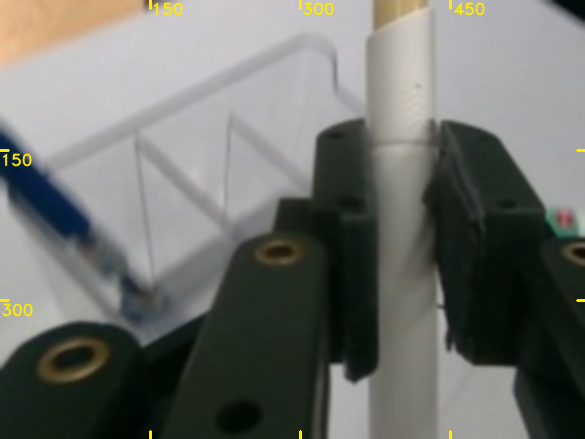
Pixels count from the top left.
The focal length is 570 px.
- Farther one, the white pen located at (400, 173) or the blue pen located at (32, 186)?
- the blue pen
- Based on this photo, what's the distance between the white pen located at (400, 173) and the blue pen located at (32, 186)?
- approx. 11.2 cm
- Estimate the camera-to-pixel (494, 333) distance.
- approx. 7.9 cm
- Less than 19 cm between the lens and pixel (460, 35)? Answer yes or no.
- no
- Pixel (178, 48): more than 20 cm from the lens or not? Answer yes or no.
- yes
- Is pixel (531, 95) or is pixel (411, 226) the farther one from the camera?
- pixel (531, 95)
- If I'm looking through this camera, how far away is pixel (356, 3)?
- approx. 42.5 cm
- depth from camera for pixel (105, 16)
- approx. 40.3 cm
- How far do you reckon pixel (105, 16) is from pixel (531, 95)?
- approx. 30.3 cm
